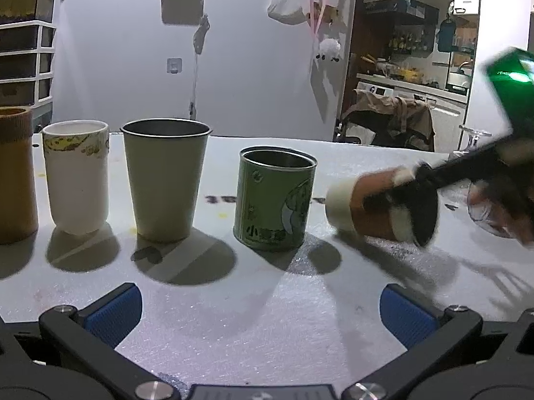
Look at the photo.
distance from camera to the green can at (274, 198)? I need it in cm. 31.7 cm
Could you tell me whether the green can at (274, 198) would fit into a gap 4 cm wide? no
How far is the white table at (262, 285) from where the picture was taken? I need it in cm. 28.3 cm
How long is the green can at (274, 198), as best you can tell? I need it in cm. 10.7 cm
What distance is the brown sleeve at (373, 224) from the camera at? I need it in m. 0.324 m
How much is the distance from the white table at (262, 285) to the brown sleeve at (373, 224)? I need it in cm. 12.0 cm
